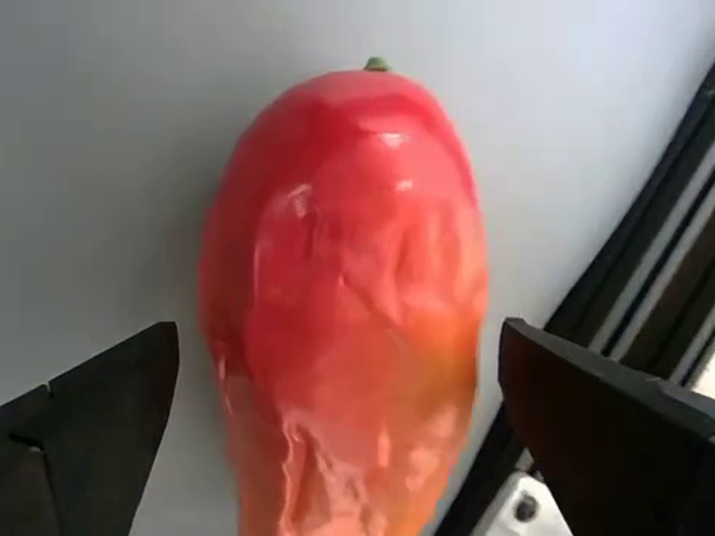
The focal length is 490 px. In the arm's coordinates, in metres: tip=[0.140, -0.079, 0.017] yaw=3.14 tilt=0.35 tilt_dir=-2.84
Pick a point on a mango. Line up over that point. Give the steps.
Mango: pixel (341, 283)
Spot straight below the gripper: (346, 348)
Error right in the picture ≈ -0.010 m
Error up in the picture ≈ 0.022 m
Picture right, in the arm's axes = (cos(yaw), sin(yaw)) = (cos(3.14), sin(3.14)) = (-1.000, 0.002)
Picture up, in the arm's axes = (-sin(yaw), cos(yaw)) = (-0.002, -1.000)
Move = error right × picture right + error up × picture up = -0.010 × (-1.000, 0.002) + 0.022 × (-0.002, -1.000) = (0.010, -0.022) m
Goal = tip + move = (0.140, -0.079) + (0.010, -0.022) = (0.150, -0.101) m
Length of the move = √(0.010² + (-0.022)²) = 0.024 m
Lined up to begin with (within 0.02 m)? 0.024 ≥ 0.02, so no
